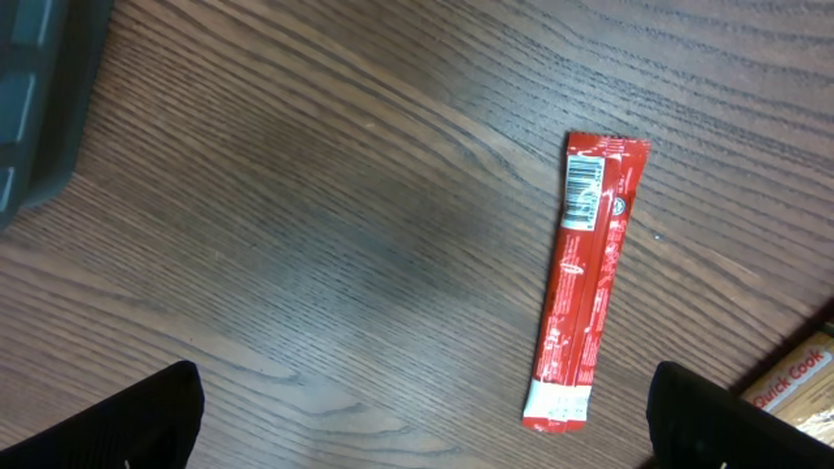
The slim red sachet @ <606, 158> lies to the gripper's right.
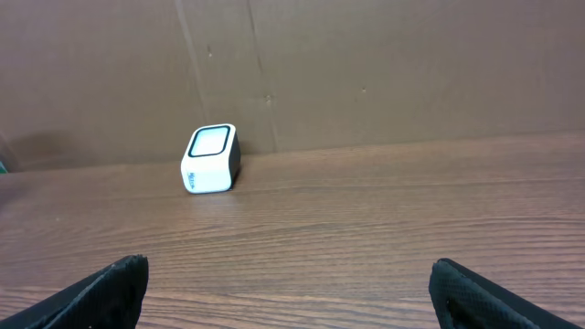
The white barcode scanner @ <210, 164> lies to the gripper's left.
